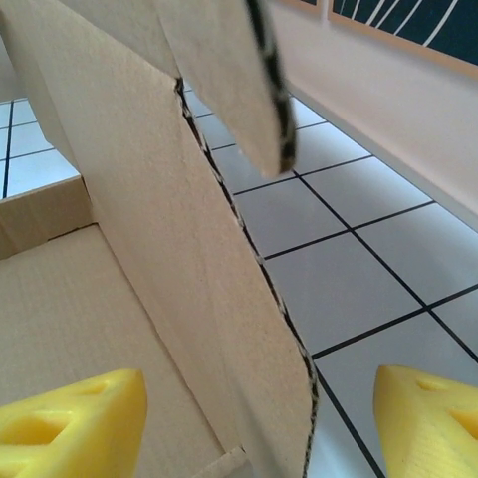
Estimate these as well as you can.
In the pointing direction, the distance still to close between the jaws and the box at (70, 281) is twenty-one centimetres.
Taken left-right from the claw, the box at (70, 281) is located fifteen centimetres to the left.
